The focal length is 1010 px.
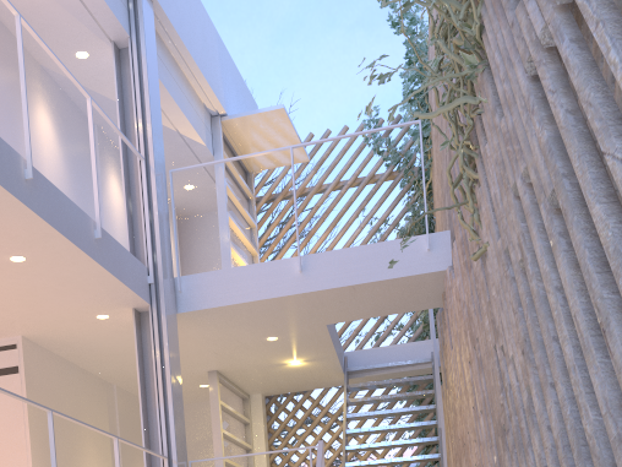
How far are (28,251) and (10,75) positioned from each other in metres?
1.14

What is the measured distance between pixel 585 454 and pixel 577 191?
33 cm

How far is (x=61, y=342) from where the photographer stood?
5.14m

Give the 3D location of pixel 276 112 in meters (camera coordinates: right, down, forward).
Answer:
(-0.20, -0.61, 6.32)

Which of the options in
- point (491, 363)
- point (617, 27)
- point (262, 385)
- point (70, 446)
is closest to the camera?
point (617, 27)

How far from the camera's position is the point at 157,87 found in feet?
17.0

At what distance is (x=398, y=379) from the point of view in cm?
609

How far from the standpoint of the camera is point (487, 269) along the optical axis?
2517 millimetres

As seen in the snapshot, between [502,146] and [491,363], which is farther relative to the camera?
[491,363]

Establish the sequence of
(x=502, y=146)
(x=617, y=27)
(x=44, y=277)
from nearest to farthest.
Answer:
(x=617, y=27), (x=502, y=146), (x=44, y=277)

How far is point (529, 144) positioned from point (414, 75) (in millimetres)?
4955

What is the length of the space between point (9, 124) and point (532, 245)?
134 inches

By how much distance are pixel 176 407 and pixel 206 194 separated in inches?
91.0

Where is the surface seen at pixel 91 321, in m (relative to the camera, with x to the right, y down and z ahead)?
(-1.02, 0.37, 4.89)

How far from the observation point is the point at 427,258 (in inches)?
186

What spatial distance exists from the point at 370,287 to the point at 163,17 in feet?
5.41

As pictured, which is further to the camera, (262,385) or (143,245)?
(262,385)

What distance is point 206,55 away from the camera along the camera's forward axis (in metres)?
6.10

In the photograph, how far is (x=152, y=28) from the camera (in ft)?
17.3

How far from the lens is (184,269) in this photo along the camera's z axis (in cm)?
690

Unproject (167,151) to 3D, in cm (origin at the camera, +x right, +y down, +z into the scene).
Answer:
(-79, -41, 618)

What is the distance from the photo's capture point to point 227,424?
6.03 m

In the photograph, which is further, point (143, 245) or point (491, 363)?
point (143, 245)
